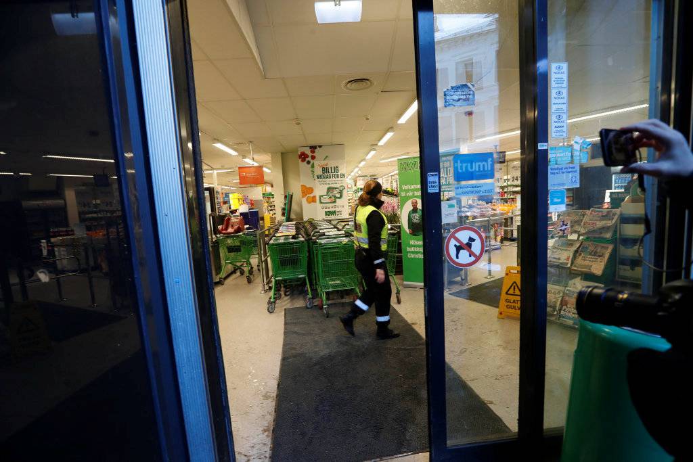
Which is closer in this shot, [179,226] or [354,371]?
[179,226]

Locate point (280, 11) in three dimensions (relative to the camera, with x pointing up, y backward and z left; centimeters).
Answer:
(234, -307, 70)

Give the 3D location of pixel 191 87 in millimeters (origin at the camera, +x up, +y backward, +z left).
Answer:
(642, -1293, 695)

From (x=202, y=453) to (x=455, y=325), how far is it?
147 centimetres

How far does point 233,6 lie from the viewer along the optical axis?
2.64 meters

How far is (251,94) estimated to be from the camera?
192 inches

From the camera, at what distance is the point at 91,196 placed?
970mm

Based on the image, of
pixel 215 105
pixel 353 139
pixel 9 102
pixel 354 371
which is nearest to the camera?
pixel 9 102

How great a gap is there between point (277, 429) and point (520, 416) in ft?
5.44

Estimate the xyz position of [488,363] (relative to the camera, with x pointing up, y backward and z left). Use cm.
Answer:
(-92, -201, -99)

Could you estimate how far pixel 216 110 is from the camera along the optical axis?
5590 mm

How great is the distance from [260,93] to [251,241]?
3198mm

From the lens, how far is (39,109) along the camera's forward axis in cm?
87

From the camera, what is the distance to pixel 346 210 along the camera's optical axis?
10414mm

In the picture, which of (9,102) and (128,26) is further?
(128,26)

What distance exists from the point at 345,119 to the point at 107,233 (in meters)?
6.46

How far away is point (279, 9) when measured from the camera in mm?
3055

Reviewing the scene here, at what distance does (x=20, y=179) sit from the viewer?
842mm

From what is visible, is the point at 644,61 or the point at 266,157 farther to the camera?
the point at 266,157

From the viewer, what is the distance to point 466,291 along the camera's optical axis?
1836mm

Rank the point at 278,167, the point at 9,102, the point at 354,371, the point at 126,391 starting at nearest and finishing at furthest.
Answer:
the point at 9,102
the point at 126,391
the point at 354,371
the point at 278,167

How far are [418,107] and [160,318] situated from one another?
60.7 inches

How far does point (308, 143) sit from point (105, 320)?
9.08 m
